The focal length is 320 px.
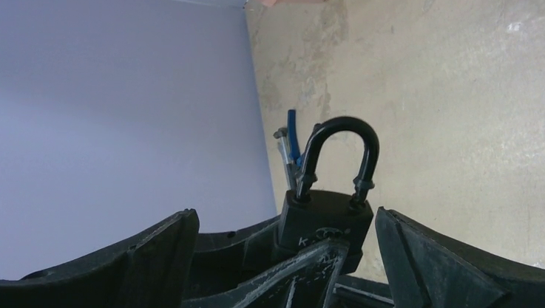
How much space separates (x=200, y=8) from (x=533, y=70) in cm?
80.6

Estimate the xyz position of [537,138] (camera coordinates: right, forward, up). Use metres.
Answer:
(0.256, 0.292, 0.015)

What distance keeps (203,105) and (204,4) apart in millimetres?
291

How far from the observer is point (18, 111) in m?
0.682

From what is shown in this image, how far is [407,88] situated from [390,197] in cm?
16.3

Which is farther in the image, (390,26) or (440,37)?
(390,26)

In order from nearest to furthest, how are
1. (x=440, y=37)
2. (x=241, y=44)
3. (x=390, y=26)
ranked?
1. (x=440, y=37)
2. (x=390, y=26)
3. (x=241, y=44)

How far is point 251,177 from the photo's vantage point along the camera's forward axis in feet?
2.790

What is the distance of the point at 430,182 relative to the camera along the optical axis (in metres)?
0.406

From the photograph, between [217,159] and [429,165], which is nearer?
[429,165]

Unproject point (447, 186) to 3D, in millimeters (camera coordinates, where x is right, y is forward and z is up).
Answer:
(217, 384, -40)

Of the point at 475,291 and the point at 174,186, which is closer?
the point at 475,291

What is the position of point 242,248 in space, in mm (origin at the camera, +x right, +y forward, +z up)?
(-21, 228, -67)

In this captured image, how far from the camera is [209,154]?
0.819m

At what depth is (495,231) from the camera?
336 mm

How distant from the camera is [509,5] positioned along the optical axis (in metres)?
0.304

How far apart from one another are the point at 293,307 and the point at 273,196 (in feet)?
2.210

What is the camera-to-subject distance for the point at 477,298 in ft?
0.222

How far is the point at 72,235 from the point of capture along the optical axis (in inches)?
26.60

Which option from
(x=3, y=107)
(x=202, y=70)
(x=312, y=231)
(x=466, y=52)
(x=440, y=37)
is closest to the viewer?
(x=312, y=231)

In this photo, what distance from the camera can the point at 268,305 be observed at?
0.193m

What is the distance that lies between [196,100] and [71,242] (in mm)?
415

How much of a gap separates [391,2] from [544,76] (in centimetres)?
22.6
